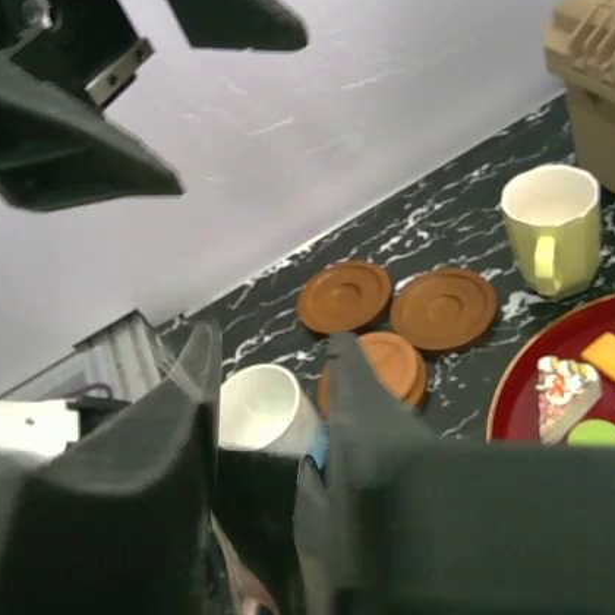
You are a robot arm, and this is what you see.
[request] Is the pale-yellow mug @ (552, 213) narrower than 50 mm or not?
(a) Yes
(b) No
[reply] b
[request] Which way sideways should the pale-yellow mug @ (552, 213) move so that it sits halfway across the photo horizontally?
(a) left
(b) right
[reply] a
